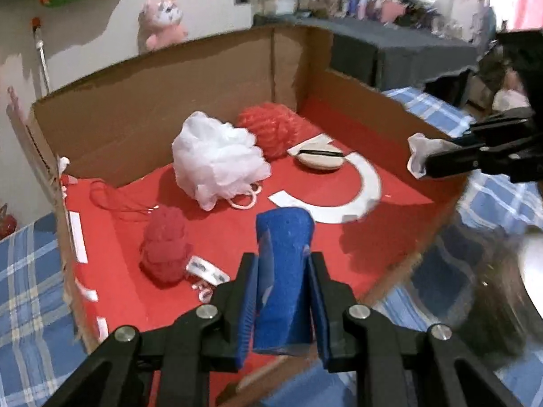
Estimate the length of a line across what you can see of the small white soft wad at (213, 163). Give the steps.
True size: about 8.5 cm
Opposite edges: (186, 192), (246, 130)
Apparent size = sqrt((246 - 186)^2 + (192 - 130)^2) = 86 px
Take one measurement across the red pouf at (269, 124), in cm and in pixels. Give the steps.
True size: about 6.5 cm
Opposite edges: (254, 106), (290, 147)
Apparent size = sqrt((290 - 254)^2 + (147 - 106)^2) = 55 px
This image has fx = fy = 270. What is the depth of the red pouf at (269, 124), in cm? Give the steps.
Distance from the camera = focal length * true size / apparent size = 270 * 6.5 / 55 = 31.9 cm
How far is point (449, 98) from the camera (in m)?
1.513
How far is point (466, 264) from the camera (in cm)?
21.8
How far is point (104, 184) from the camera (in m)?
0.257
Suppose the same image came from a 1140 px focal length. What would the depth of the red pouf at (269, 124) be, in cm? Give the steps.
Distance from the camera = focal length * true size / apparent size = 1140 * 6.5 / 55 = 134.7 cm
